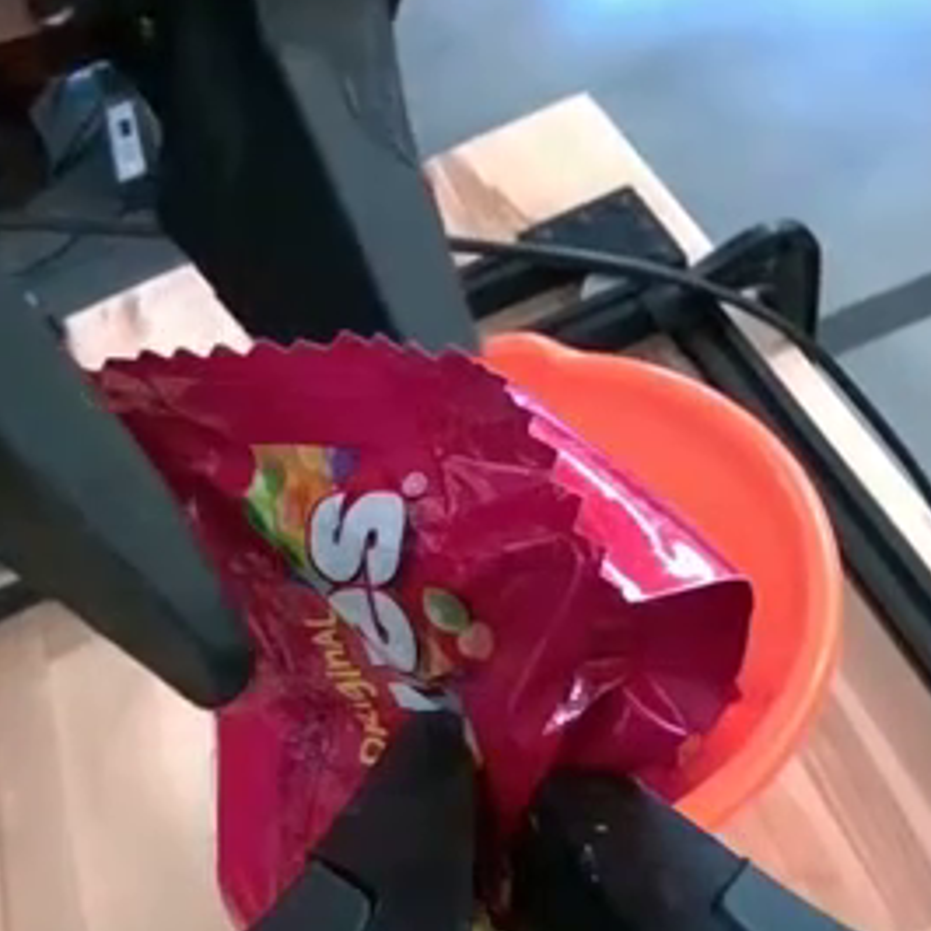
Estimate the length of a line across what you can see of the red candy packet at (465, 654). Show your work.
True size ~ 4.5 cm
Endpoints: (390, 343), (508, 833)
Size in the image = sqrt((508 - 390)**2 + (833 - 343)**2) = 504 px
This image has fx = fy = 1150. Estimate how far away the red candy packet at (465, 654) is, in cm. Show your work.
Depth = focal length * true size / size in the image = 1150 * 4.5 / 504 = 10.3 cm
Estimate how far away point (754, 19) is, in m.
2.014
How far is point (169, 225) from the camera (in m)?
0.149
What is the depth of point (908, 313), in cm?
155.8
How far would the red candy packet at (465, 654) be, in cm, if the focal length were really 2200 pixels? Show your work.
Depth = focal length * true size / size in the image = 2200 * 4.5 / 504 = 19.6 cm
